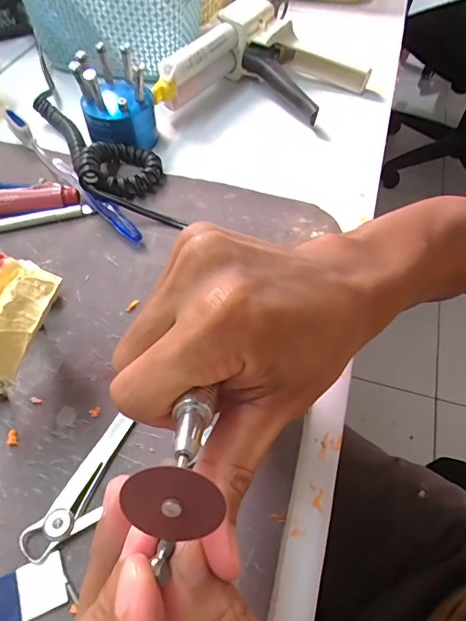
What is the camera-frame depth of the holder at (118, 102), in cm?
35.9
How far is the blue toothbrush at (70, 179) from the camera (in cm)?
33.9
